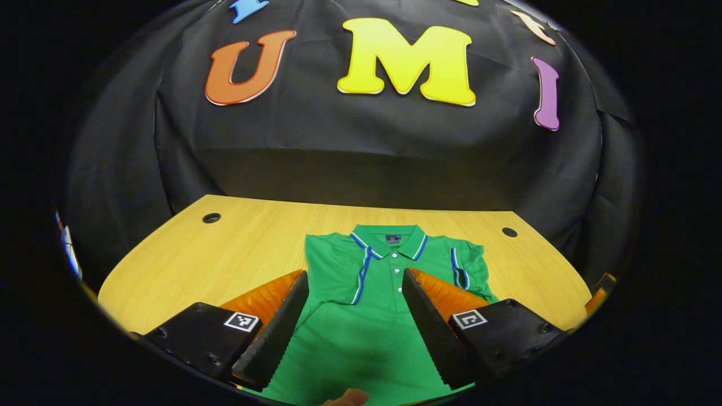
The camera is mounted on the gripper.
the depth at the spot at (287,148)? ~0.368 metres
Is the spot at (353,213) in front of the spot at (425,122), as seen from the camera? no
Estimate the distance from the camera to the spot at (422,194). ~0.433 metres
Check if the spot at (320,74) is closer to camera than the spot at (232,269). no
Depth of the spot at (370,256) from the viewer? ~0.314 metres
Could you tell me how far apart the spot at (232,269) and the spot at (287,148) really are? ~0.310 metres
